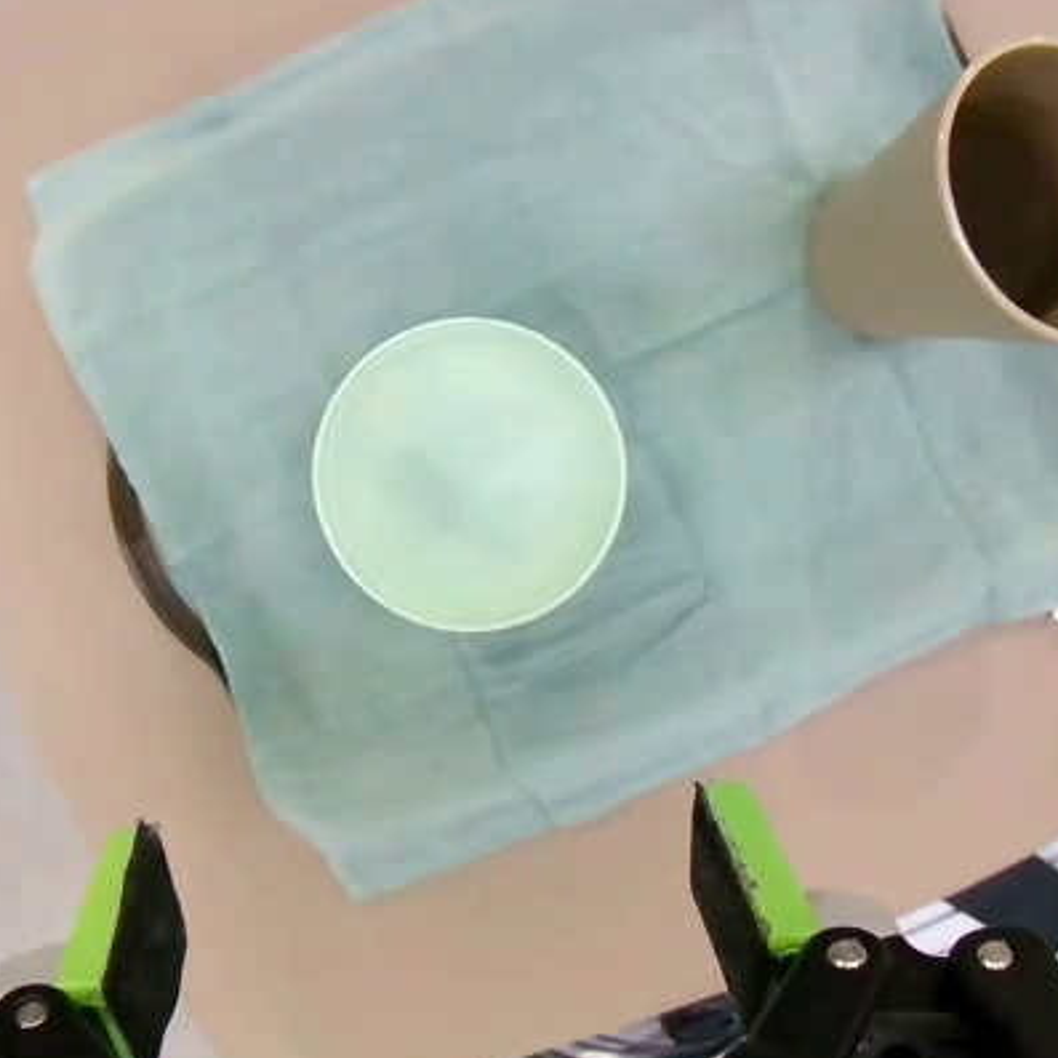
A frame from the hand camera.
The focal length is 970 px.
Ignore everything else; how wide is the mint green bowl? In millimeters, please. 116
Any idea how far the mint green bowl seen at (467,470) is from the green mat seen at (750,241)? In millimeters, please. 150
